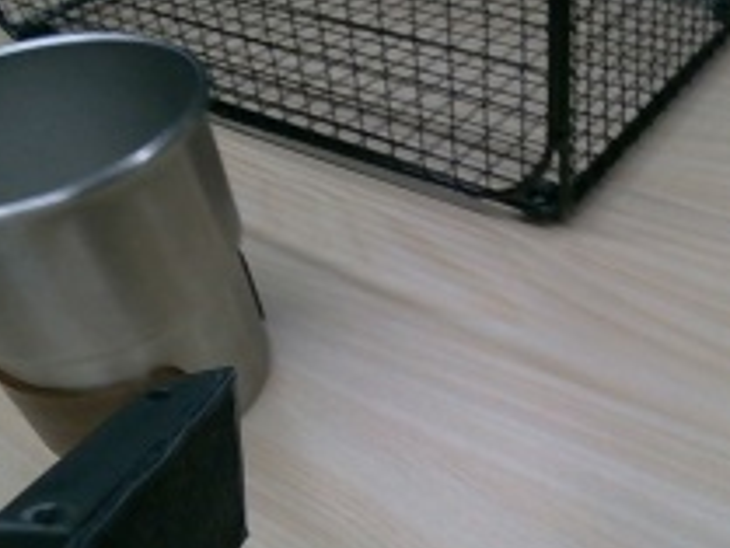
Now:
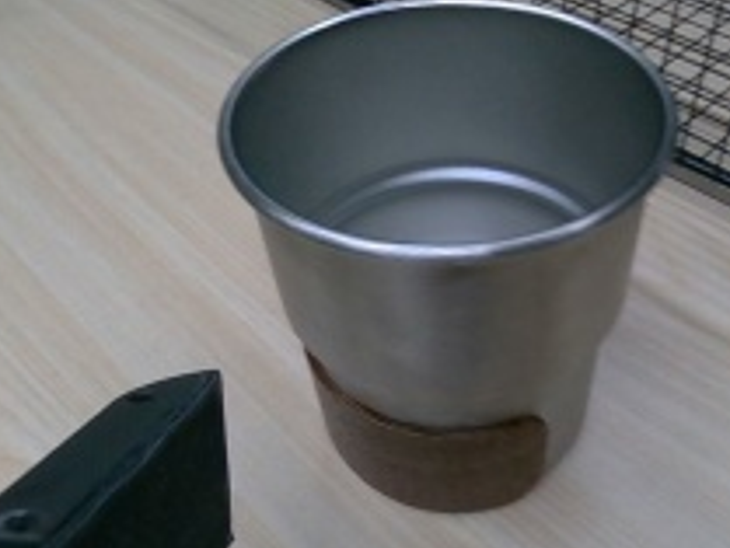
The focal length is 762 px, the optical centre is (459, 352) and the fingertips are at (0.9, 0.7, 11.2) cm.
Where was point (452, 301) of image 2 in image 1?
[57, 254]
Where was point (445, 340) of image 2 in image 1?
[67, 297]
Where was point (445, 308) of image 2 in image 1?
[54, 263]
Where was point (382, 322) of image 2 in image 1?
[12, 296]
